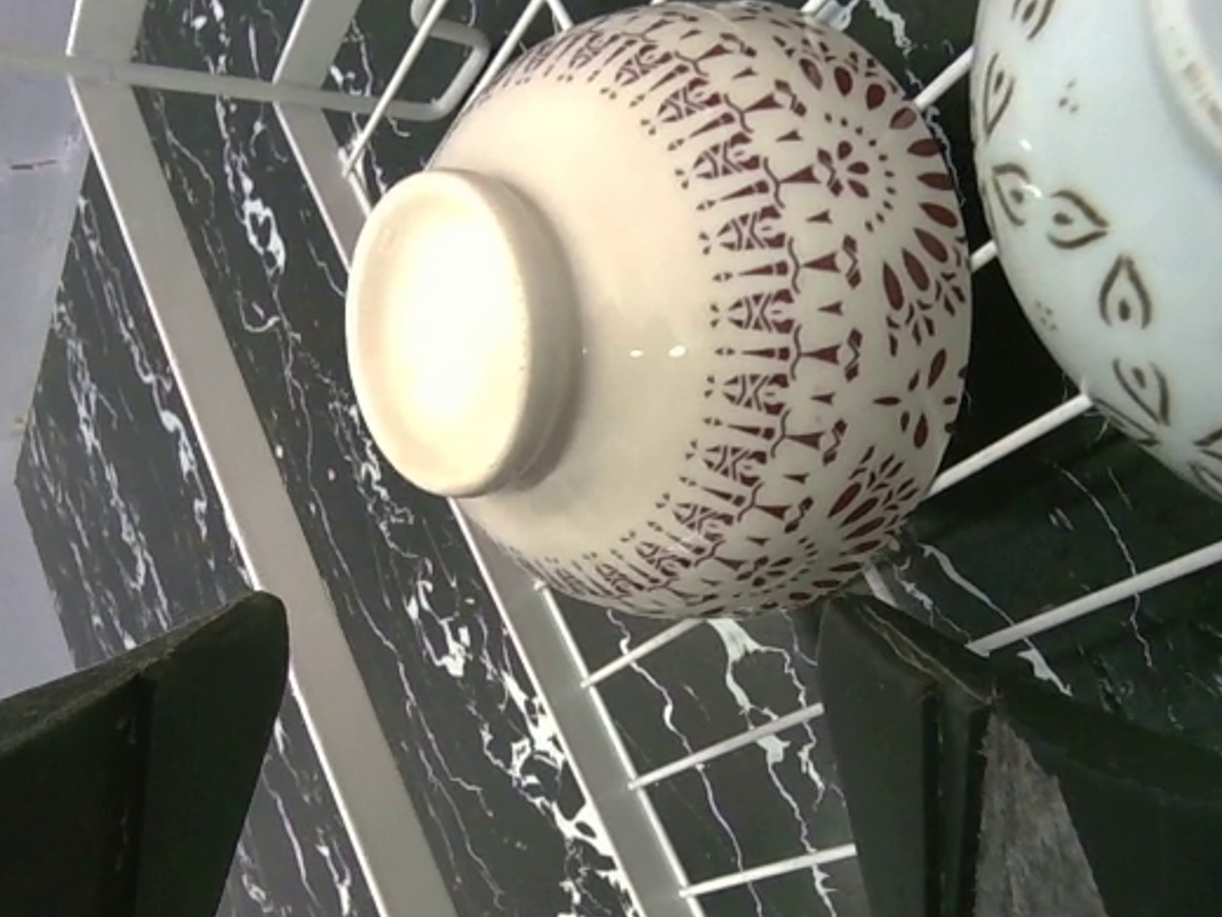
Q1. Give your best guess for how wide the white lattice bowl located at (656, 316) is. (in millimetres)
A1. 93

Q2. What depth does the camera see the white lattice bowl located at (656, 316) at? (in millimetres)
A2. 122

